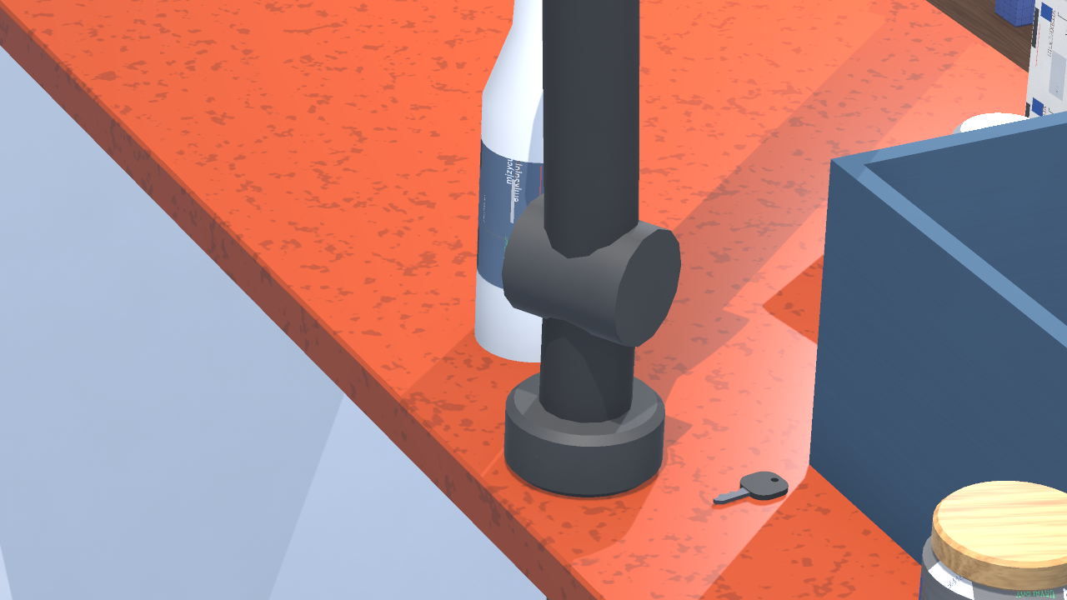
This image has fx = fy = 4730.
Tell me the distance from the viewpoint to the key near (757, 487). No need to be exact. Write numbers in words.
Eight feet.
Tell me the distance from the viewpoint to the point at (839, 465). No need to be exact. Write numbers in words.
Eight feet.
Tell me the distance from the viewpoint to the point at (917, 534). No need to be exact. Write numbers in words.
Seven feet.
